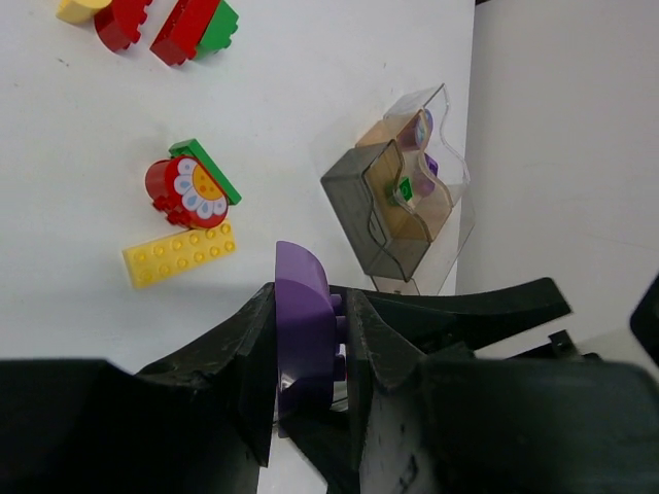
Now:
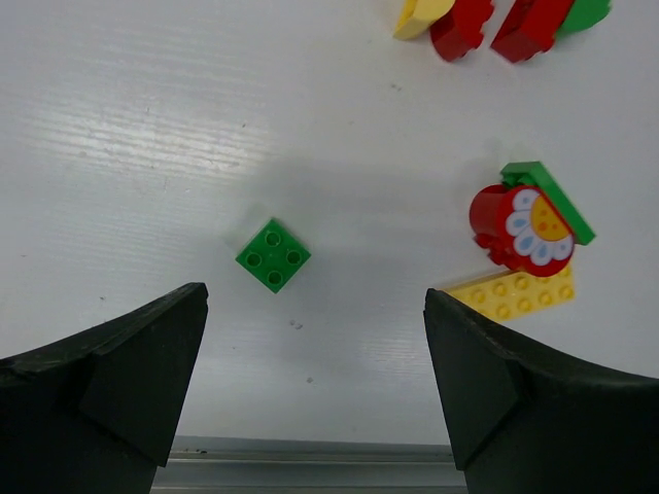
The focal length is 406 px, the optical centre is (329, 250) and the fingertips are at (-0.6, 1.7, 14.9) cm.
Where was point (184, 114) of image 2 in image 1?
out of view
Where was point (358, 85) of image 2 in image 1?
[20, 50]
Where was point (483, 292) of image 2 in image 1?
[163, 248]
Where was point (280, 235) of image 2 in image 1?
out of view
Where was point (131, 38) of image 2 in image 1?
out of view
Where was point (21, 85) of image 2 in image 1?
out of view
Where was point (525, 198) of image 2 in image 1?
[187, 165]
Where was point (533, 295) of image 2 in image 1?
[205, 249]
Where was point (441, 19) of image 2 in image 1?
[102, 10]
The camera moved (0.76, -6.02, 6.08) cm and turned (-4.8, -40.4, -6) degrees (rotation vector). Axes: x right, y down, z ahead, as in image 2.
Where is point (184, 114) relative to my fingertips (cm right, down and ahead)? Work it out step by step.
In image 1: out of view, so can't triangulate
Depth by eye ≈ 23.0 cm
Right of the camera = (x − centre x) × depth ÷ focal length = (184 − 329) × 23.0 ÷ 406 = -8.2 cm
Down from the camera = (y − centre y) × depth ÷ focal length = (114 − 250) × 23.0 ÷ 406 = -7.7 cm
From the fingertips = (right, down, depth) − fingertips = (-8.2, -7.7, 23.0) − (-0.6, 1.7, 14.9) = (-7.6, -9.4, 8.1) cm
Between the fingers? no
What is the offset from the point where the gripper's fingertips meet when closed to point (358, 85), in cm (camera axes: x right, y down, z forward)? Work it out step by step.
In image 1: (20, 50)
Lens distortion: small
Without the rotation = (20, 50) rotated by (4.8, 40.4, 6) degrees = (366, 37)
Parallax in y = 37 − 85 = -48 px
Pixels from centre = 37 − 250 = -213 px
Depth = (focal length × move down − pixels from centre × move ahead) ÷ parallax = (406 × (-6.02) − (-213) × 6.08) ÷ (-48) = (-2444.12 − (-1295.04)) ÷ (-48) = -1149.08 ÷ (-48) = 23.9 cm
Right of the camera = (x − centre x) × depth ÷ focal length = (358 − 329) × 23.9 ÷ 406 = 1.7 cm
Down from the camera = (y − centre y) × depth ÷ focal length = (85 − 250) × 23.9 ÷ 406 = -9.7 cm
From the fingertips = (right, down, depth) − fingertips = (1.7, -9.7, 23.9) − (-0.6, 1.7, 14.9) = (2.3, -11.4, 9.0) cm
Between the fingers? no
